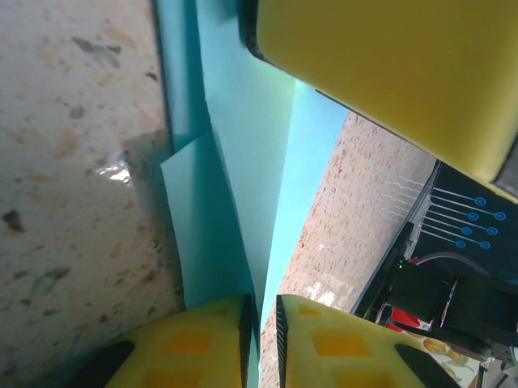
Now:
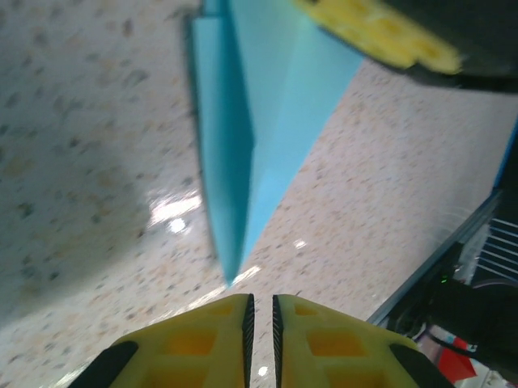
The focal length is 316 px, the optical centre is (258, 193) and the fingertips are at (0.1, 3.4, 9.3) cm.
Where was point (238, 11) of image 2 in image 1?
[217, 122]
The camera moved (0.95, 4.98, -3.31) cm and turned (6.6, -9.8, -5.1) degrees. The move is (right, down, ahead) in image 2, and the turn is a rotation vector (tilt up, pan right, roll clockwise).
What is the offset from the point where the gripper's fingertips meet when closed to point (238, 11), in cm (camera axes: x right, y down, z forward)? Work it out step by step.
Match in image 1: (217, 122)
Lens distortion: small
Without the rotation = (217, 122) rotated by (-6.6, 9.8, 5.1) degrees = (276, 159)
Disparity in y = 159 - 11 = 148 px
Pixels from centre = 159 - 193 = -34 px
Depth = (focal length × move down - pixels from centre × move ahead) / disparity = (316 × 4.98 - (-34) × (-3.31)) / 148 = (1573.68 - 112.54) / 148 = 1461.14 / 148 = 9.9 cm
Right of the camera = (x - centre x) × depth / focal length = (238 - 258) × 9.9 / 316 = -0.6 cm
Down from the camera = (y - centre y) × depth / focal length = (11 - 193) × 9.9 / 316 = -5.7 cm
From the fingertips = (right, down, depth) - fingertips = (-0.6, -5.7, 9.9) - (0.1, 3.4, 9.3) = (-0.7, -9.1, 0.6) cm
Between the fingers? no
